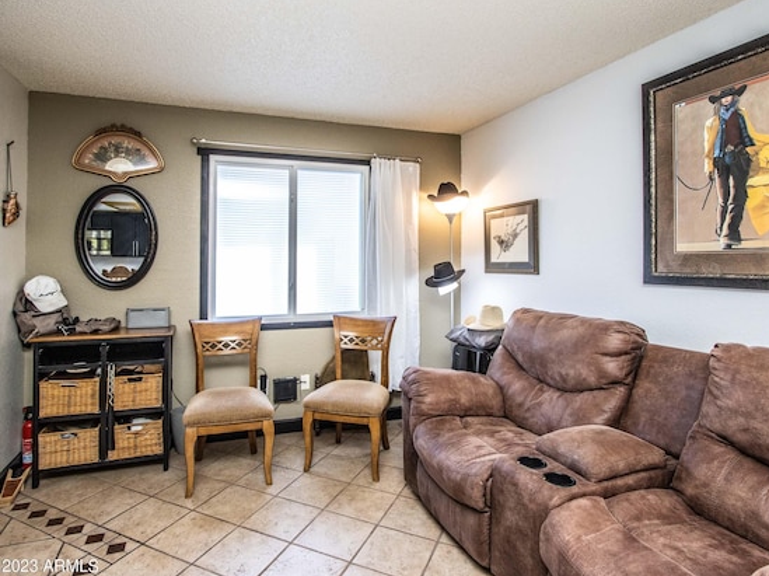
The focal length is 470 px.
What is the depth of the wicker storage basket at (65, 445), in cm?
292.9
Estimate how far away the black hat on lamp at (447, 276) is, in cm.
384.6
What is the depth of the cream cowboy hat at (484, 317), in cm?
338.1
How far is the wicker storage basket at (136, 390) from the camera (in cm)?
307.4
